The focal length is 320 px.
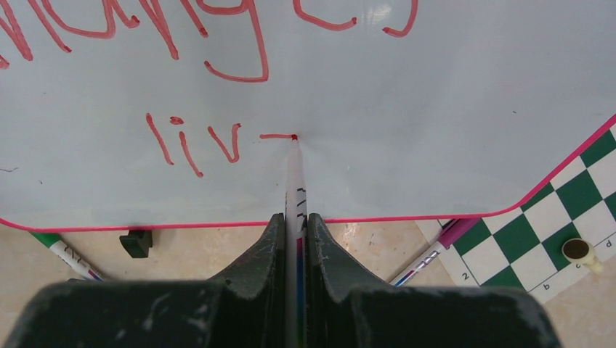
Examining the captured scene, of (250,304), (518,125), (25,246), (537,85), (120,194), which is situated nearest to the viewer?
(250,304)

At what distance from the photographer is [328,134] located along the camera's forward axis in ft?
0.591

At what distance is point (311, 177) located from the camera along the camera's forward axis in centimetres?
21.2

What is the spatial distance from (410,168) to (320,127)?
0.075 m

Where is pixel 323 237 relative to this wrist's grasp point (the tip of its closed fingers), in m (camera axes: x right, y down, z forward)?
(0.009, 0.000, -0.043)

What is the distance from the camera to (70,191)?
21.2cm

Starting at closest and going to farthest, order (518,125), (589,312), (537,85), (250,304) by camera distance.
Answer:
(250,304)
(537,85)
(518,125)
(589,312)

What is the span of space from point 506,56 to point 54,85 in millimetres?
211

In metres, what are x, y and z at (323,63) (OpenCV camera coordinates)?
(0.007, -0.051, 0.143)

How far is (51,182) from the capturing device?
202mm

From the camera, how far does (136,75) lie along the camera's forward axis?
0.468 ft

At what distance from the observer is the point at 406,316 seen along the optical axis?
32mm

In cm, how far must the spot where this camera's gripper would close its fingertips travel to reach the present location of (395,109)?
7.8

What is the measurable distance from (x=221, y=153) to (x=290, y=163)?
4.8 cm

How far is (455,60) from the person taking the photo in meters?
0.145

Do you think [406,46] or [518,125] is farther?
[518,125]

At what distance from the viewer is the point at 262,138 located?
0.180 metres

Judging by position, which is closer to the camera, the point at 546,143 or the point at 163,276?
the point at 546,143

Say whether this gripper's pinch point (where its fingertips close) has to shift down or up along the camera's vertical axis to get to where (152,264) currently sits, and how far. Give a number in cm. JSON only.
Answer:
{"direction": "down", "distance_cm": 6.0}

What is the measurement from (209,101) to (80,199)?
0.138 meters

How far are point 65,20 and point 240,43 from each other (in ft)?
0.220

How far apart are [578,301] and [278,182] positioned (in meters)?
0.338

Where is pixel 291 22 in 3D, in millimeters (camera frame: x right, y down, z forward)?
(-7, -62, 127)

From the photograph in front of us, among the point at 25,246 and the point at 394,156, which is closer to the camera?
the point at 394,156

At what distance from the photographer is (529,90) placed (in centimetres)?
16.2

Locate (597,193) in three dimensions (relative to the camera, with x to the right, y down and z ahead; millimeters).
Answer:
(284, 18, 305)

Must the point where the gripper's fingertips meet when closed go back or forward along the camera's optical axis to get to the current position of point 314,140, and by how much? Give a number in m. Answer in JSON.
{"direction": "forward", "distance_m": 0.034}
